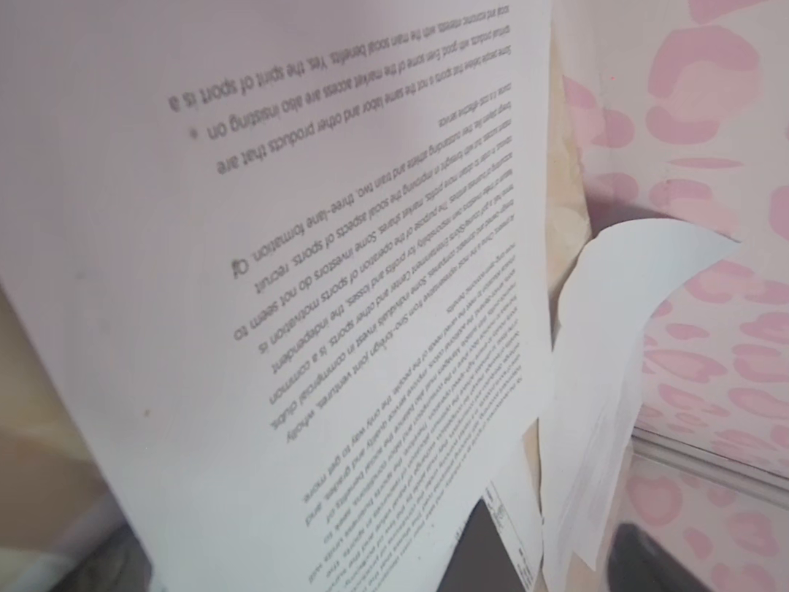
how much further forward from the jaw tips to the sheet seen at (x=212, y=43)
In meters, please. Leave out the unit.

0.041

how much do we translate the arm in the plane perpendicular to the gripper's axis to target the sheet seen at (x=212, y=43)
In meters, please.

left: 0.030, then up: 0.082

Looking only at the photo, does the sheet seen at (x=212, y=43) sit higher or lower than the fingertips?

higher

